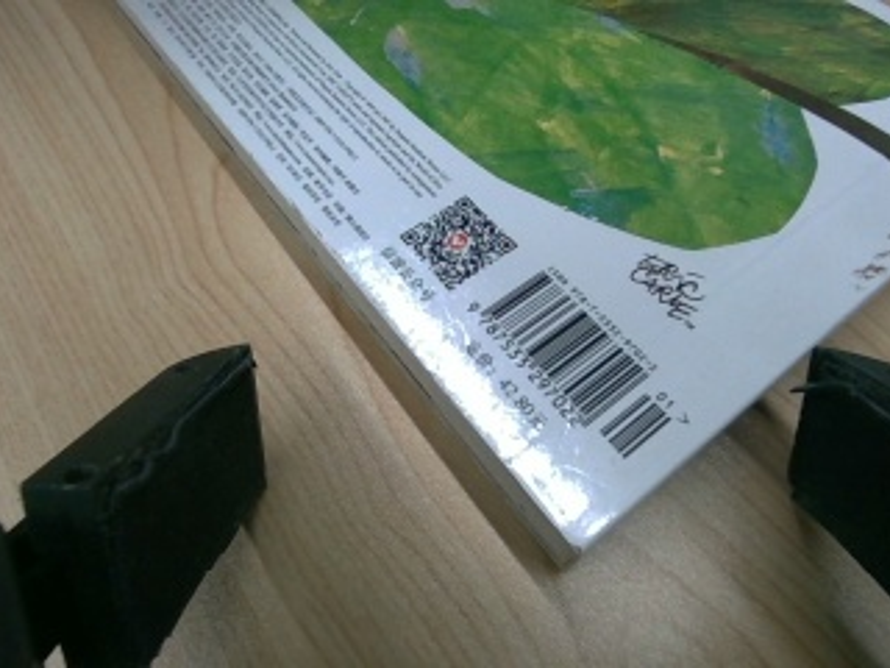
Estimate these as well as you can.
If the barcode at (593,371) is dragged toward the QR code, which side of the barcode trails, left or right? right
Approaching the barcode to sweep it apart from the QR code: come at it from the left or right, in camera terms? left
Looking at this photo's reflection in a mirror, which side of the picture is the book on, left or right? left
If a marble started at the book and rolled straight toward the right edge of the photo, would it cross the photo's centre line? no
